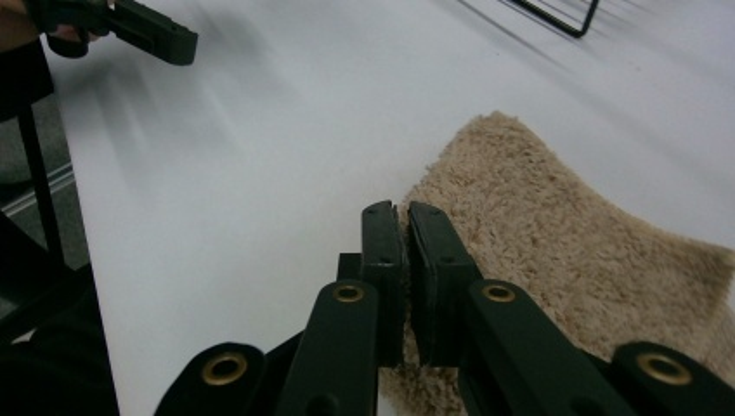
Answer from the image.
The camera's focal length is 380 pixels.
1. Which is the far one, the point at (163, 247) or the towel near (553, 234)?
The point at (163, 247), by depth.
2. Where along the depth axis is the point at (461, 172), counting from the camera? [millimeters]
It's roughly 185mm from the lens.
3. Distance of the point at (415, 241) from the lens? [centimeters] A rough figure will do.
9cm or so.
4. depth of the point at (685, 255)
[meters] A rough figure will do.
Somewhere near 0.16m.
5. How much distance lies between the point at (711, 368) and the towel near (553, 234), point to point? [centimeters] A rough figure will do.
That's roughly 7cm.
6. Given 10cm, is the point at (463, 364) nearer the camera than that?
yes
